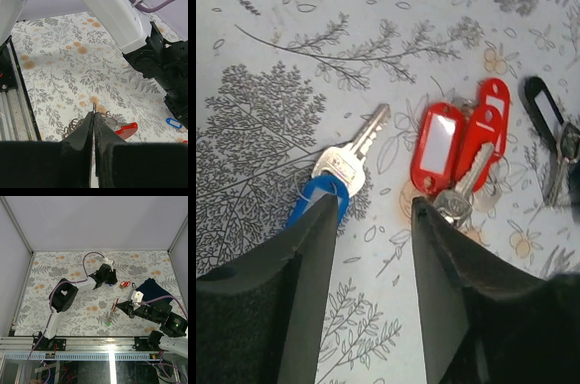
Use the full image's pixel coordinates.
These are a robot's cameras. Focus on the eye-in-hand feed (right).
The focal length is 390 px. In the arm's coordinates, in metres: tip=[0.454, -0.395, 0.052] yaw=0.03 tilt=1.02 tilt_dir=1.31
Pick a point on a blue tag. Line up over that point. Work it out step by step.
Blue tag: pixel (329, 184)
Where the gripper would land: (341, 201)
Offset right in the image ≈ -0.005 m
Offset up in the image ≈ 0.008 m
Image right, in the arm's axes = (cos(yaw), sin(yaw)) = (cos(0.03), sin(0.03)) = (1.000, 0.030)
Image up, in the arm's axes = (-sin(yaw), cos(yaw)) = (-0.030, 1.000)
Move = offset right × image right + offset up × image up = -0.005 × (1.000, 0.030) + 0.008 × (-0.030, 1.000) = (-0.005, 0.008) m
Goal = tip + move = (0.454, -0.395) + (-0.005, 0.008) = (0.449, -0.387) m
Length of the move = √((-0.005)² + 0.008²) = 0.009 m
Already lined up (within 0.02 m)? 0.009 < 0.02, so yes
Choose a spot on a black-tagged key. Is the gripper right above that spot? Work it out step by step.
Black-tagged key: pixel (552, 127)
Where the gripper would land: (341, 201)
Offset right in the image ≈ 0.135 m
Offset up in the image ≈ 0.043 m
Image right, in the arm's axes = (cos(yaw), sin(yaw)) = (cos(0.03), sin(0.03)) = (1.000, 0.030)
Image up, in the arm's axes = (-sin(yaw), cos(yaw)) = (-0.030, 1.000)
Move = offset right × image right + offset up × image up = 0.135 × (1.000, 0.030) + 0.043 × (-0.030, 1.000) = (0.134, 0.047) m
Goal = tip + move = (0.454, -0.395) + (0.134, 0.047) = (0.588, -0.348) m
Length of the move = √(0.134² + 0.047²) = 0.142 m
Lined up (within 0.02 m)? 0.142 ≥ 0.02, so no
